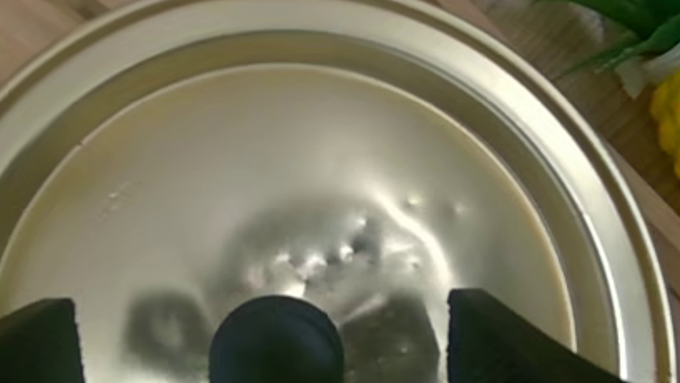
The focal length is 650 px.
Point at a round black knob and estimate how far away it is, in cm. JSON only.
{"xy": [278, 360], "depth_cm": 12.3}
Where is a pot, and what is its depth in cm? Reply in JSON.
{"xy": [325, 144], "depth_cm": 14.7}
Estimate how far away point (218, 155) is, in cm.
14.6
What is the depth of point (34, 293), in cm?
14.0
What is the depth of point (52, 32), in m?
0.22
